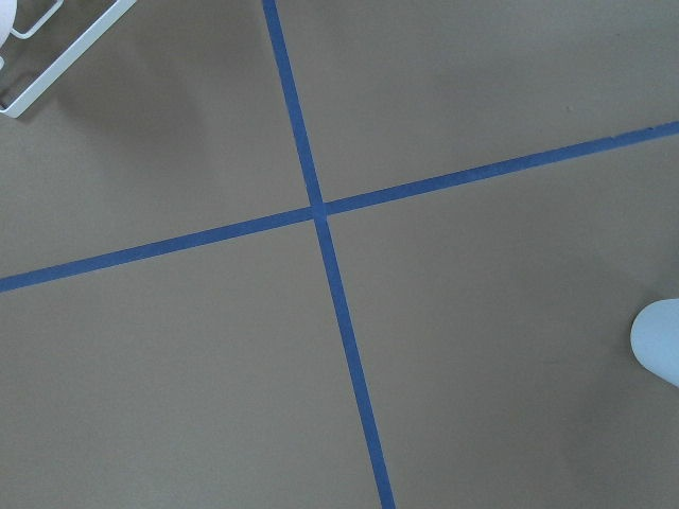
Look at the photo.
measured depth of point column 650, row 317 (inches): 14.2
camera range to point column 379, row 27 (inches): 14.8
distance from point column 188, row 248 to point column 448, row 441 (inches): 9.6
